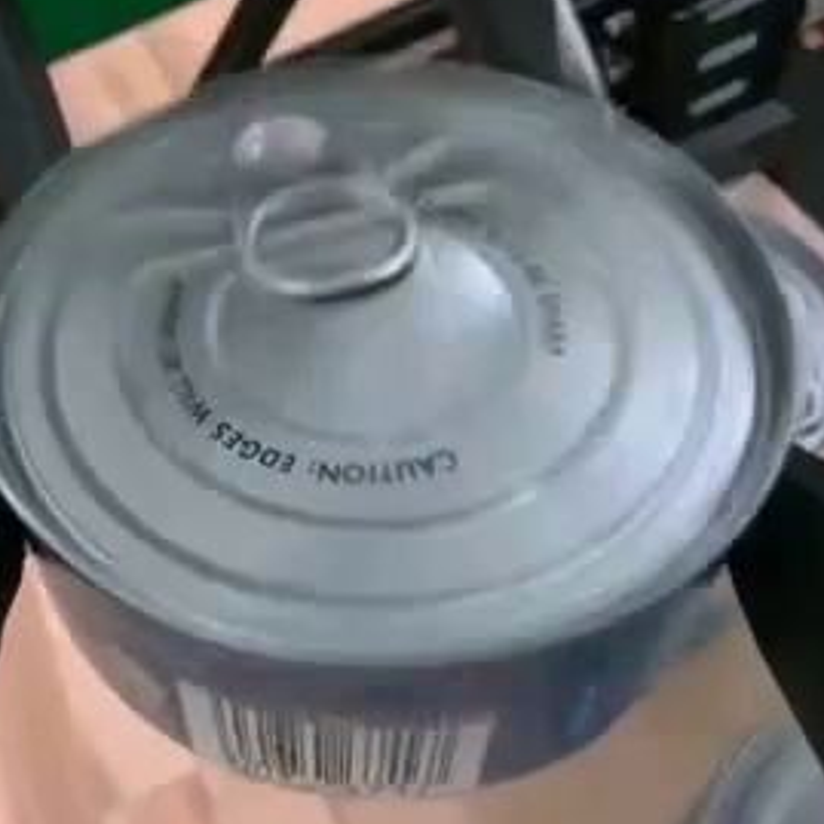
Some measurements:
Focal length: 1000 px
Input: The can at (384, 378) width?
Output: Something like 0.079m.
